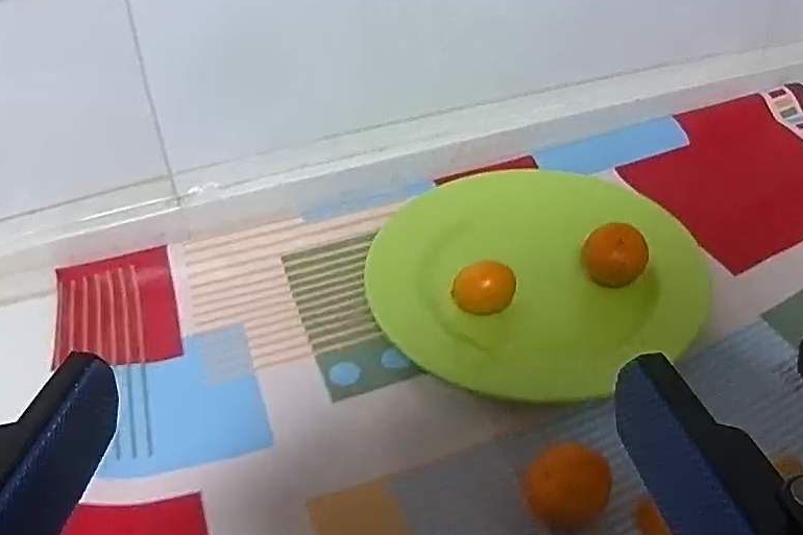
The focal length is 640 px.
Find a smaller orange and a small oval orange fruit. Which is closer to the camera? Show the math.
Smaller orange: at (613, 256), depth ≈ 36.8 cm
Small oval orange fruit: at (567, 482), depth ≈ 24.3 cm
Depths: 24.3 < 36.8
Answer: small oval orange fruit
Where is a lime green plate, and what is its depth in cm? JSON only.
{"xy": [567, 331], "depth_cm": 35.7}
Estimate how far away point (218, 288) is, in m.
0.42
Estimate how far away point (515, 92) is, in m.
0.50
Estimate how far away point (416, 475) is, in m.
0.29
